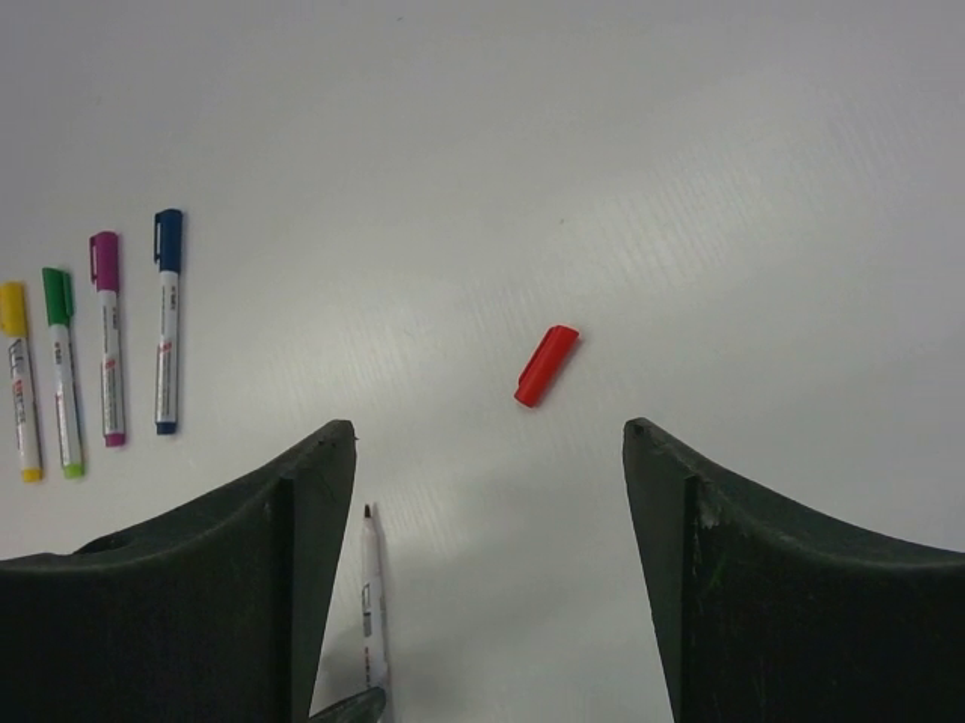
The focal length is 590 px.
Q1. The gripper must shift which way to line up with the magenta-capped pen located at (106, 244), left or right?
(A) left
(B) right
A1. A

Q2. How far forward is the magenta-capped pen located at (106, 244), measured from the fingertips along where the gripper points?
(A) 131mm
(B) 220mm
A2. B

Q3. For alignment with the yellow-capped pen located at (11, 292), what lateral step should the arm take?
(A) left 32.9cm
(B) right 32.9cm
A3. A

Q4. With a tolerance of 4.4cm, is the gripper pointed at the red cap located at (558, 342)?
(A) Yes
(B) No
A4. B

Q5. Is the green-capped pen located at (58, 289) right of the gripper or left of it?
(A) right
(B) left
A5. B

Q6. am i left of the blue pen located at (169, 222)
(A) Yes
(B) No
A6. B

